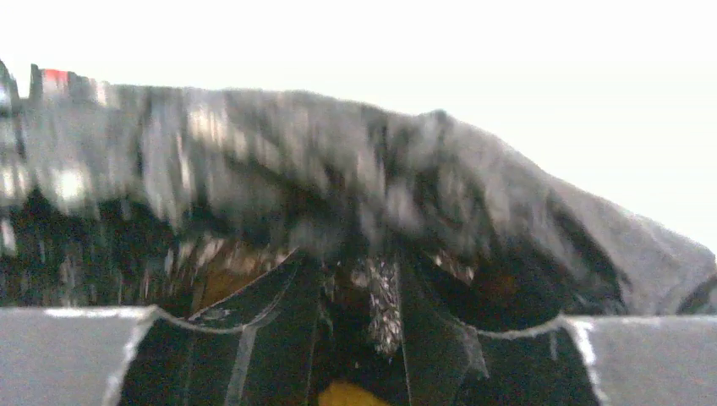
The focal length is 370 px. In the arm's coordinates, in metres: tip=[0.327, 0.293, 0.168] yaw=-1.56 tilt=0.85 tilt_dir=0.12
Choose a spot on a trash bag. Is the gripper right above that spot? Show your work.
Trash bag: at (434, 291)
Spot straight below the gripper: (359, 242)
Error right in the image ≈ 0.027 m
Error up in the image ≈ -0.001 m
Image right, in the arm's axes = (cos(yaw), sin(yaw)) = (cos(-1.56), sin(-1.56)) = (0.011, -1.000)
Image up, in the arm's axes = (-sin(yaw), cos(yaw)) = (1.000, 0.011)
Move = error right · image right + error up · image up = 0.027 · (0.011, -1.000) + (-0.001) · (1.000, 0.011) = (-0.001, -0.027) m
New position = tip + move = (0.327, 0.293) + (-0.001, -0.027) = (0.326, 0.266) m
Length of the move = √((-0.001)² + (-0.027)²) = 0.027 m
Lined up (within 0.02 m)? 0.027 ≥ 0.02, so no
